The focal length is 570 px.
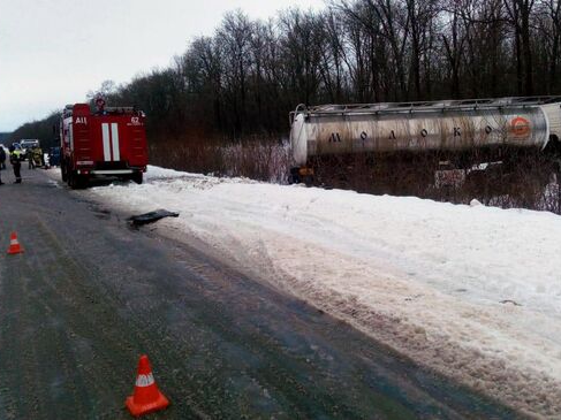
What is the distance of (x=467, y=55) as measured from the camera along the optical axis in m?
42.9

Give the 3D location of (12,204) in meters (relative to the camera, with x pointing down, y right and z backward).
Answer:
(-0.17, -8.03, -17.33)

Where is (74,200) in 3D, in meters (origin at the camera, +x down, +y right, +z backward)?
(-0.28, -6.35, -17.75)

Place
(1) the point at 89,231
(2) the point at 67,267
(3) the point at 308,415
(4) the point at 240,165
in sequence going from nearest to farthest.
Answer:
(3) the point at 308,415
(2) the point at 67,267
(1) the point at 89,231
(4) the point at 240,165

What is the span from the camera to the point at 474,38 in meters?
40.3

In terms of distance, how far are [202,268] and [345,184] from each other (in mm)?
10253

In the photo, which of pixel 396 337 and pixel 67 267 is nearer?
pixel 396 337

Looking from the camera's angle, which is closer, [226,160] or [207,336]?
[207,336]

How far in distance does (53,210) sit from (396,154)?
10324 millimetres

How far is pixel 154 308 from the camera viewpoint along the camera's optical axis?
605 cm

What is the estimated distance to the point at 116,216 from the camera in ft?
44.6

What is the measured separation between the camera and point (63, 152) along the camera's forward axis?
990 inches

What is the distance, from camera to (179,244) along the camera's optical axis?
9.62 meters

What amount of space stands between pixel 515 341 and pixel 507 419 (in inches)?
50.8

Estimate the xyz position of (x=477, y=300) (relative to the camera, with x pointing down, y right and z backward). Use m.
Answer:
(0.94, 2.04, -5.79)

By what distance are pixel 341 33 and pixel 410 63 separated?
18.4m

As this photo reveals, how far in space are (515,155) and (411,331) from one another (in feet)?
46.2

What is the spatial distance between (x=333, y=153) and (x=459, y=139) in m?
4.06

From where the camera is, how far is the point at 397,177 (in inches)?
618

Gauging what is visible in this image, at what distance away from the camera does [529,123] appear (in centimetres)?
1925

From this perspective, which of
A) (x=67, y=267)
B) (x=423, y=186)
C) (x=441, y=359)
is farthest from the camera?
(x=423, y=186)

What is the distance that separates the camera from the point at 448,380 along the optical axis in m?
4.10
